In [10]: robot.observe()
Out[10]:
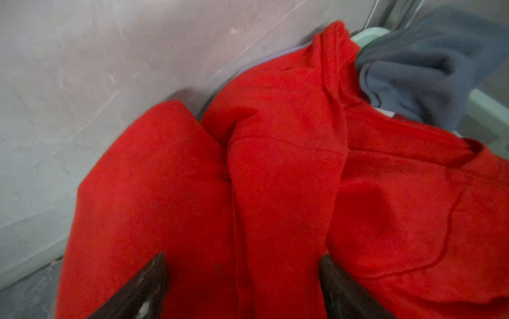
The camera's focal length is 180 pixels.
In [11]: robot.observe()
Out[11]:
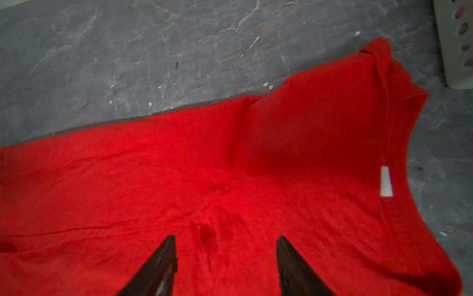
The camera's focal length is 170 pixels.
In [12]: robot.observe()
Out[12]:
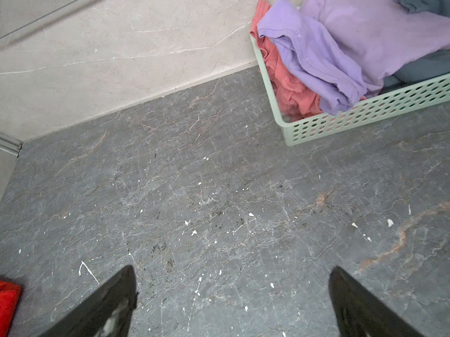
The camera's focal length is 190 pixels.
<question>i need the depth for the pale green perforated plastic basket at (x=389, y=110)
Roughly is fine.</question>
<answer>about 32 centimeters</answer>
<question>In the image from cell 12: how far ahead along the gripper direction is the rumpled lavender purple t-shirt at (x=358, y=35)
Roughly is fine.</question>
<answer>about 31 centimeters</answer>
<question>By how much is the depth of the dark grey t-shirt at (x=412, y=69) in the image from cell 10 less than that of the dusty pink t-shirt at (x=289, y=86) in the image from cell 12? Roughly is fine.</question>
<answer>18 centimeters</answer>
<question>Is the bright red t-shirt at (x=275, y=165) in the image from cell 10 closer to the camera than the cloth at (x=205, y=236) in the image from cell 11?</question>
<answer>yes</answer>
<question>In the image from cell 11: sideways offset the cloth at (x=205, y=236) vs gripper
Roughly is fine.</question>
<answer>left by 2 centimeters</answer>
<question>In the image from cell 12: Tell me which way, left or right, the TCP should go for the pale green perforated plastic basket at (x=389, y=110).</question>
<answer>right</answer>
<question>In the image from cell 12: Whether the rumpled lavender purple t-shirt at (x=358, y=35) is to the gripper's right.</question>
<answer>yes</answer>
